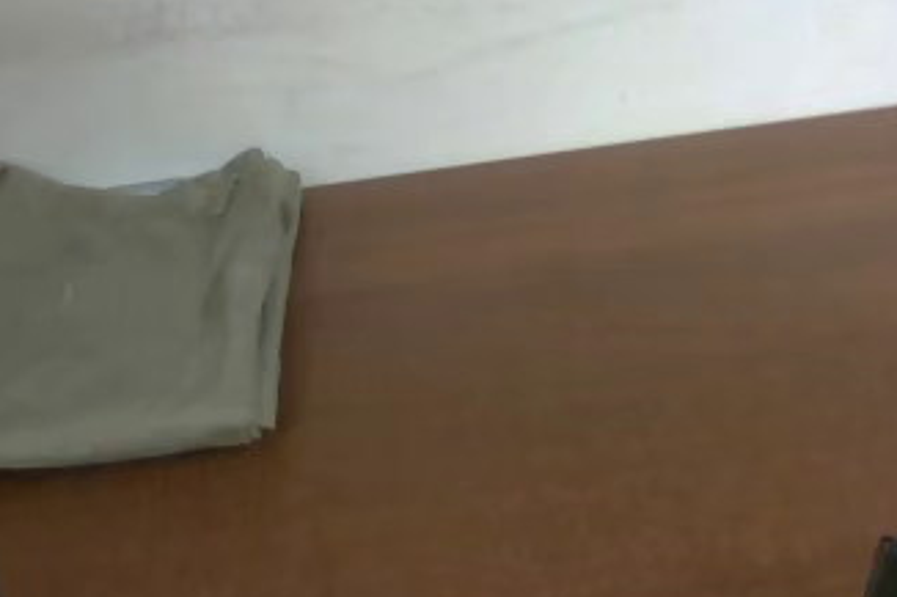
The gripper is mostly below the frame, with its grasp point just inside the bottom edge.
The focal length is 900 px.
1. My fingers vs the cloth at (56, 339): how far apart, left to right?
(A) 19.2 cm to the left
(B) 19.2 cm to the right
(A)
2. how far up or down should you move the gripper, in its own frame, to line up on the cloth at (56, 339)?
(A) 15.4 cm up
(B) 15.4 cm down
(B)
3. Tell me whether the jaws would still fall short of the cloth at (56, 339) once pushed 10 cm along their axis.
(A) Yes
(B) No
(A)
